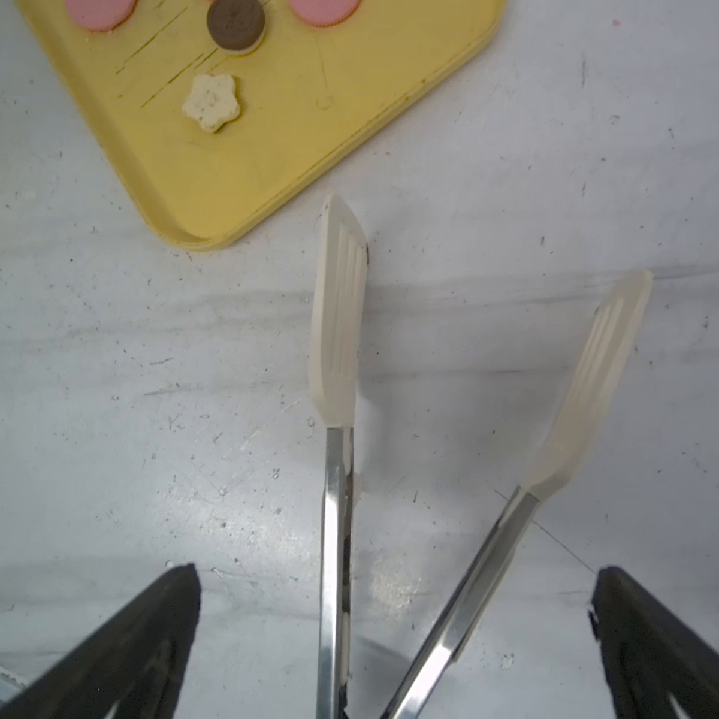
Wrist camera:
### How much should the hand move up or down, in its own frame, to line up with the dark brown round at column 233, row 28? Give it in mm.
Shift 141 millimeters up.

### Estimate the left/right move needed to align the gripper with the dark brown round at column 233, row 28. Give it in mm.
From here, 91 millimeters to the left.

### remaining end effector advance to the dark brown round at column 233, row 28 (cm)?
I'd say 21.0 centimeters.

